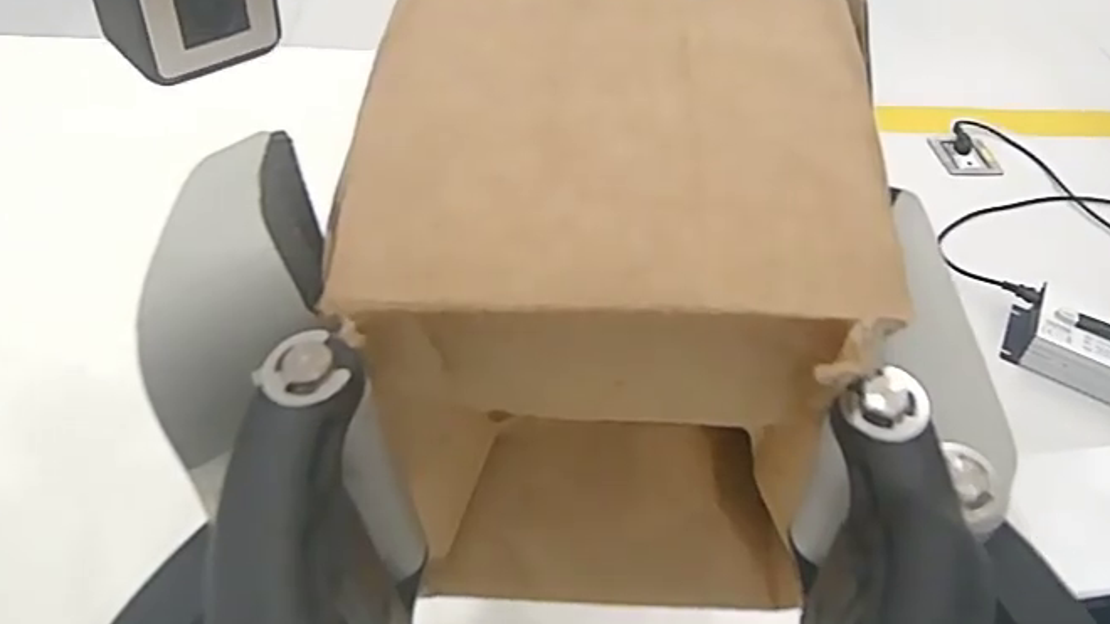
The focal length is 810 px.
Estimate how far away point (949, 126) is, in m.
1.733
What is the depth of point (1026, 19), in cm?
216.0
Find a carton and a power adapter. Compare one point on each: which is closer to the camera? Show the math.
Carton: pixel (613, 258), depth ≈ 9.6 cm
Power adapter: pixel (1062, 343), depth ≈ 117.0 cm
Compare the depths: 9.6 < 117.0
Closer: carton
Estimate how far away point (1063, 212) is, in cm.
153.2
